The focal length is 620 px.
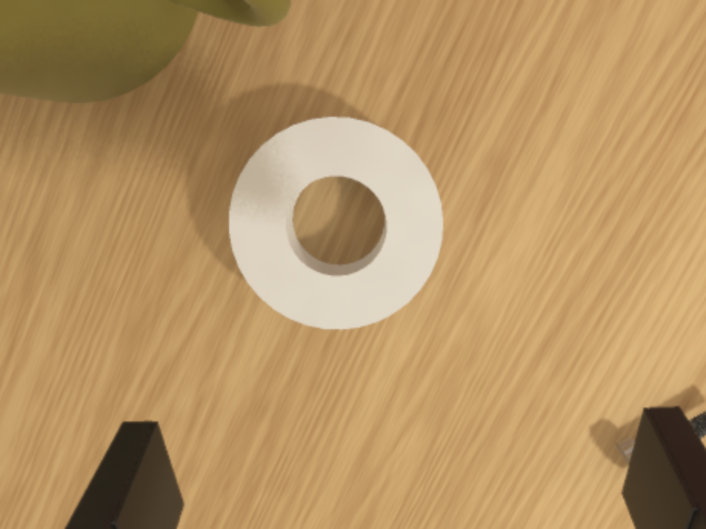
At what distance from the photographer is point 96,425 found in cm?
23.2

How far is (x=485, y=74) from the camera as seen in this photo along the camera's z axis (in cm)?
20.7

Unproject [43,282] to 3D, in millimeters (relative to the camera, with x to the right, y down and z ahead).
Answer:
(-107, 6, 223)

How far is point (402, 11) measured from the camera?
20.4cm

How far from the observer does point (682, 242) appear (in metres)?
0.217

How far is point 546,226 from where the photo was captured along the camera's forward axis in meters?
0.217

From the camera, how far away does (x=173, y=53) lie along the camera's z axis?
20.4cm

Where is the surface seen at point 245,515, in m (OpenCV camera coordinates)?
(-0.041, 0.095, 0.239)

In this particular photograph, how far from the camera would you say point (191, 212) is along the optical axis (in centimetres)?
21.7

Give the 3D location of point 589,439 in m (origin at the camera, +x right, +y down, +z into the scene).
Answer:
(0.090, 0.066, 0.231)

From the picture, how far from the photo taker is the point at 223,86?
209 millimetres

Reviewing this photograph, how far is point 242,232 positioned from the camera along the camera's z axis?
19.9 cm
